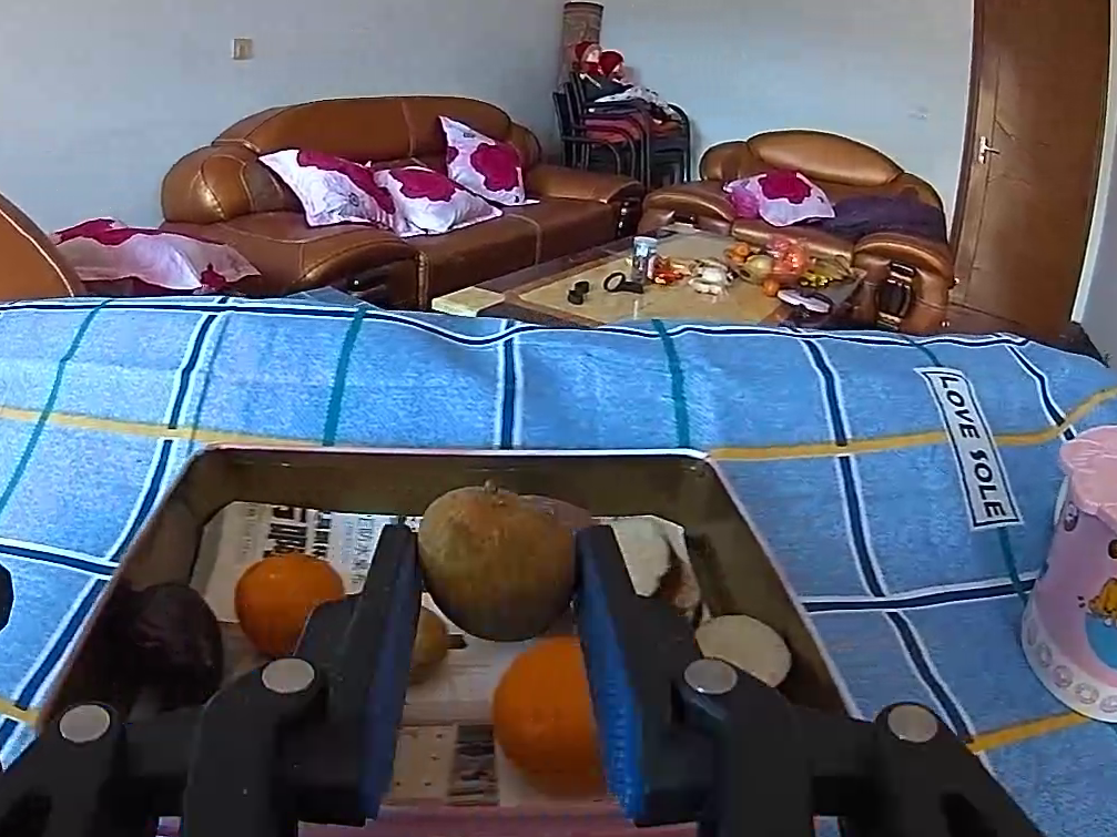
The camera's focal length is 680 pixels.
With one ping from a sonar on the camera, would it pick up the echo off the orange at (282, 588) before the one off the brownish-green round fruit at (497, 563)?
no
Suppose the brownish-green round fruit at (497, 563) is dragged straight away from the orange at (282, 588). Which way does it move in the camera's view, right or left?
right
If the camera were focused on the orange at (282, 588), would switching to the brownish-green round fruit at (497, 563) mean focusing nearer?
yes
If a cover slid in from the right edge of the image, would the orange at (282, 588) be hidden before or after the brownish-green round fruit at (497, 563)?
after
